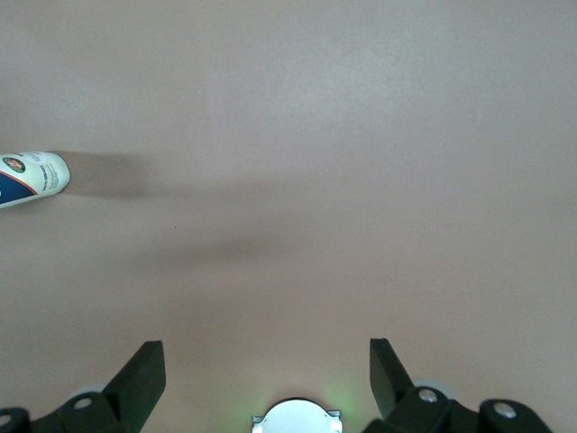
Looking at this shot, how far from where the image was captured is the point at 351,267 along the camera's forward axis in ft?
2.134

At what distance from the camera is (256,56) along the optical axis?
557 mm

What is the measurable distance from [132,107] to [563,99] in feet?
2.349

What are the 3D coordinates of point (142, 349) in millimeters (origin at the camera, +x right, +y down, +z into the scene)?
(-66, 59, 155)

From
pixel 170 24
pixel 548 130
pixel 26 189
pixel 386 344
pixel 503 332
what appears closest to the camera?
pixel 386 344

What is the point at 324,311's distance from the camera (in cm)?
67.3

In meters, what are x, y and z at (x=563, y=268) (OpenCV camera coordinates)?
(0.518, 0.095, 0.654)

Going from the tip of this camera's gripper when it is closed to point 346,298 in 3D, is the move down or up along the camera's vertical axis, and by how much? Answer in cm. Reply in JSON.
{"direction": "down", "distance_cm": 9.3}

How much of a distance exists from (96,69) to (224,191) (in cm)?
28.3

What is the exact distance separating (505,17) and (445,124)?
0.589 feet

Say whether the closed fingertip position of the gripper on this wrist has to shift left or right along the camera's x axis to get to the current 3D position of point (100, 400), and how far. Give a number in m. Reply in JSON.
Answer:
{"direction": "left", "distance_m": 0.047}

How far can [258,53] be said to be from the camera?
55.6cm

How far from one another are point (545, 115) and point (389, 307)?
0.430 meters

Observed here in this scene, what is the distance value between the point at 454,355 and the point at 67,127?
2.749 feet

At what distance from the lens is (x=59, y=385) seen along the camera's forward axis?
0.708m

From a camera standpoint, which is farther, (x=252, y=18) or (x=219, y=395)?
(x=219, y=395)

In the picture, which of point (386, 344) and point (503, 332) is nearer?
point (386, 344)

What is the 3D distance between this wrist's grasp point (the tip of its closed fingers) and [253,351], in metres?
0.572

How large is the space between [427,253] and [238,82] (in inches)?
17.72

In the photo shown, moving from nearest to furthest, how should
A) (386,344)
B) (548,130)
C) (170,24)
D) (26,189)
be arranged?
(386,344)
(26,189)
(170,24)
(548,130)

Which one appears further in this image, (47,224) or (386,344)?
(47,224)

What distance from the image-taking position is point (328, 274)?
65.4cm

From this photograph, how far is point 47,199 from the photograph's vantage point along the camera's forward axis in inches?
24.09

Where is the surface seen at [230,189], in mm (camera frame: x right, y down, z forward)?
(-105, -49, 612)

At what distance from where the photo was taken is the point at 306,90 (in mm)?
571

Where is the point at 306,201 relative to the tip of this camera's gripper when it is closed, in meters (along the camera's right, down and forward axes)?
(0.040, -0.089, 0.455)

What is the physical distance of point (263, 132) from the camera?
0.588 metres
